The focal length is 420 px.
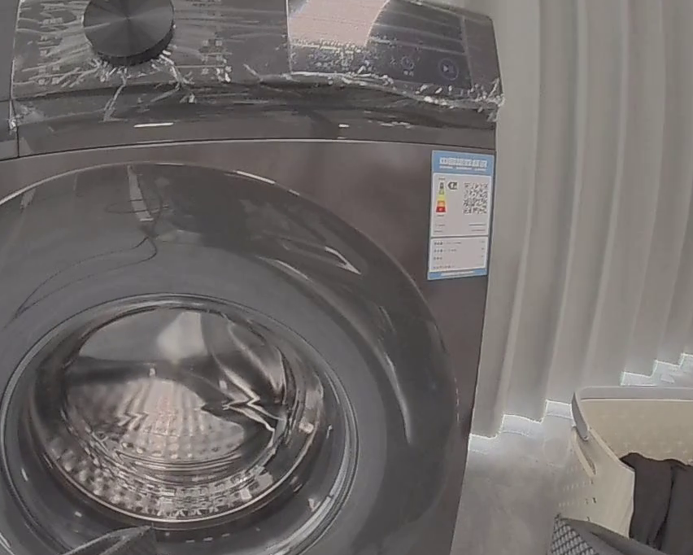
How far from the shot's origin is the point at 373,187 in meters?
0.328

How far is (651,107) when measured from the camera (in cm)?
106.7

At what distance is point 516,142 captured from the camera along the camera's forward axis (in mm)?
899

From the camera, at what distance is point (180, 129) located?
26.9cm

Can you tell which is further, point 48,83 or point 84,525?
point 84,525

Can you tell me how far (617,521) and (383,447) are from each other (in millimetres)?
394

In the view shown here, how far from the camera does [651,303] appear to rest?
1.315m

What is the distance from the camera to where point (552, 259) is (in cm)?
103.8

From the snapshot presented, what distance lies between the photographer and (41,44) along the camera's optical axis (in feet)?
0.735

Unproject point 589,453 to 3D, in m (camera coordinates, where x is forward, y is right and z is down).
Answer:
(0.543, 0.363, 0.256)

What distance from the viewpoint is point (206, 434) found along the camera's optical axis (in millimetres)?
404

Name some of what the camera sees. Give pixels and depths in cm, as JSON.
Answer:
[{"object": "basket", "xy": [673, 426], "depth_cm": 64.9}, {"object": "washing machine", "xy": [168, 343], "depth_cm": 34.4}]

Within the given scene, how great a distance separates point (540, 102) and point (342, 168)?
76.8 cm

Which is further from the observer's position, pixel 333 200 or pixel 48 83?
pixel 333 200

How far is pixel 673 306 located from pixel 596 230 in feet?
2.249

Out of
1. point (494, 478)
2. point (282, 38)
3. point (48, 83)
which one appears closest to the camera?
point (48, 83)

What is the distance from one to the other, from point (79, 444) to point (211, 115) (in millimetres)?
350

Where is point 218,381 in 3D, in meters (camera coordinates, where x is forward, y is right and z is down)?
(0.378, -0.120, 0.096)
